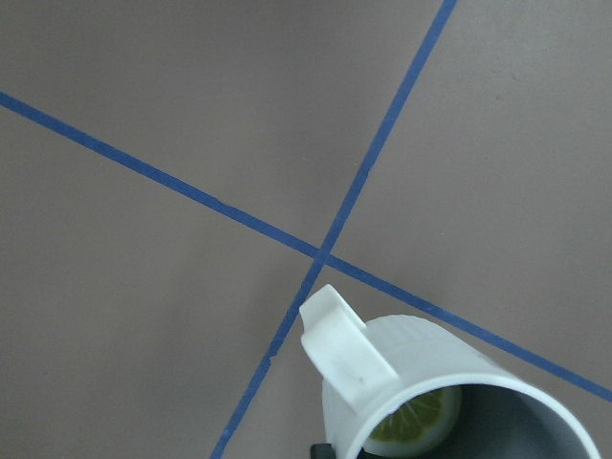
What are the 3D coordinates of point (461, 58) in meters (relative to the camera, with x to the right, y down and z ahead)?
(0.128, -0.143, 0.368)

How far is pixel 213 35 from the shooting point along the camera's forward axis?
0.35 m

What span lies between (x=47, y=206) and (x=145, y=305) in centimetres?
11.5

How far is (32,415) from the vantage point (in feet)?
1.28

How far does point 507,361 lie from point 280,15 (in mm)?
362

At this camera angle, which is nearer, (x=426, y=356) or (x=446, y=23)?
(x=426, y=356)

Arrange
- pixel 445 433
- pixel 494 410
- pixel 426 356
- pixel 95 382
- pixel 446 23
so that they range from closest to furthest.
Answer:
pixel 426 356 → pixel 494 410 → pixel 445 433 → pixel 446 23 → pixel 95 382

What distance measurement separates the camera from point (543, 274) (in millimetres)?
398

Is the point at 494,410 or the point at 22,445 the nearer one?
the point at 494,410

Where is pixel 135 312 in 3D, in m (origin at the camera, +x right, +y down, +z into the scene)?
(-0.147, 0.069, 0.383)

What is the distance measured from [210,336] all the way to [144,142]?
0.17 m

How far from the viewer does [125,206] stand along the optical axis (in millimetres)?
370

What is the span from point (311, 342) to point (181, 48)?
0.958 ft

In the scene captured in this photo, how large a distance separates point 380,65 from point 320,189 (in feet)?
0.37

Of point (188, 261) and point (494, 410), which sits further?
point (188, 261)

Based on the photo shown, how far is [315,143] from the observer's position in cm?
37.1

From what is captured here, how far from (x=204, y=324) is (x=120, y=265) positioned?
3.44 inches

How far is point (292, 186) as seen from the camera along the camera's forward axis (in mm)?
375

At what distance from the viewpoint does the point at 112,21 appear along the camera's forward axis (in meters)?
0.35

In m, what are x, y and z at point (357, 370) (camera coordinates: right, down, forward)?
(0.017, 0.047, 0.150)

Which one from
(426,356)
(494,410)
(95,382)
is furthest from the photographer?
(95,382)

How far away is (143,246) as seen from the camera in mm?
376

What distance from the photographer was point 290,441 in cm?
40.8
